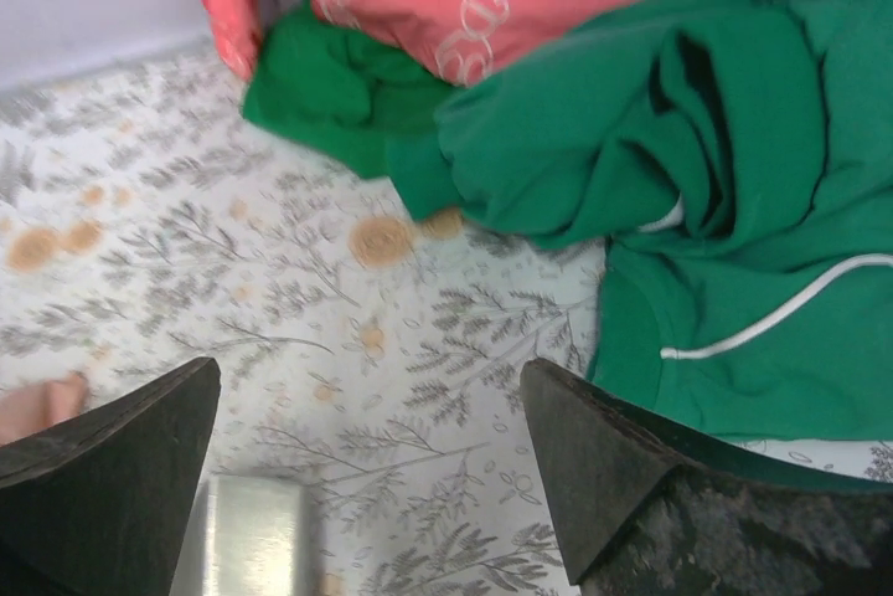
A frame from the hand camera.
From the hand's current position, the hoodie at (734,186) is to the right.
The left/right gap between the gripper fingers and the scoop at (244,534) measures 0.058 meters left.
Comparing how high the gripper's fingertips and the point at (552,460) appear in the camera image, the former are higher.
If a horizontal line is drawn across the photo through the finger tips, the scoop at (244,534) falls below it.
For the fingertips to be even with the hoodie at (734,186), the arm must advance 0.102 meters.
